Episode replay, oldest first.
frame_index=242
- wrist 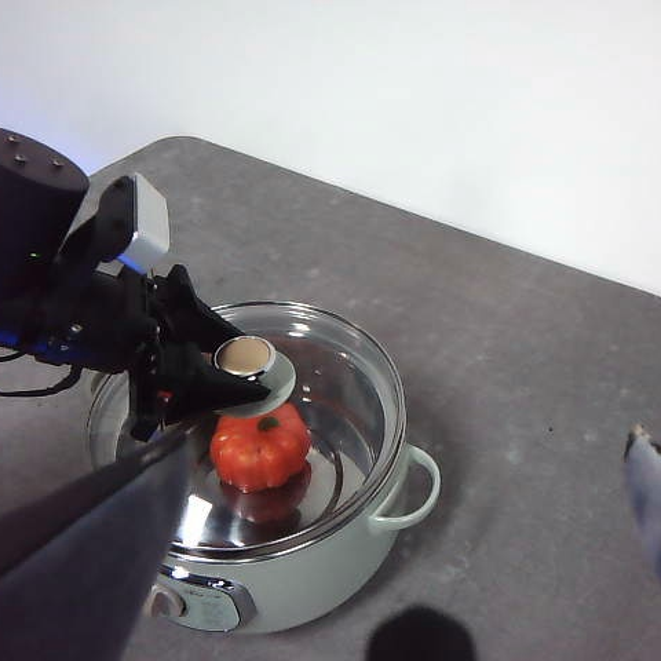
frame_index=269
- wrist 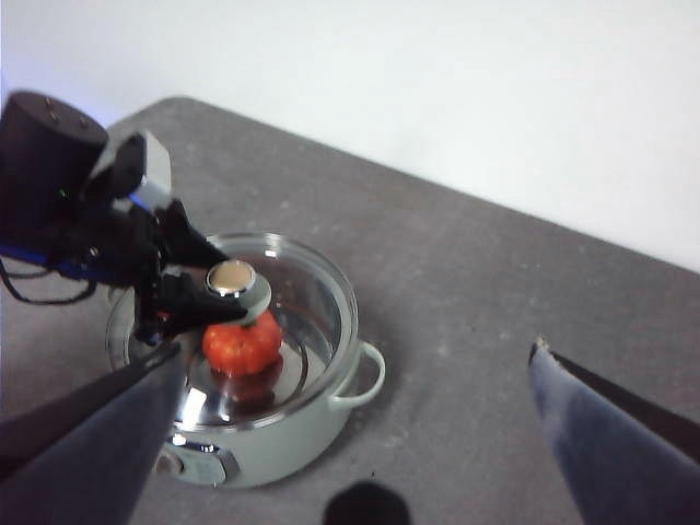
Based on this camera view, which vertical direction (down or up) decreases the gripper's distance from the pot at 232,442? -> down
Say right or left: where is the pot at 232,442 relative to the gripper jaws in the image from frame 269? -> left
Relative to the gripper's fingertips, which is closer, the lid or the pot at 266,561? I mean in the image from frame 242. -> pot
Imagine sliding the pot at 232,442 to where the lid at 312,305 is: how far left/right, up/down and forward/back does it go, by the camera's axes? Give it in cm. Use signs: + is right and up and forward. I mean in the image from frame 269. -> (+5.2, +10.0, +15.2)
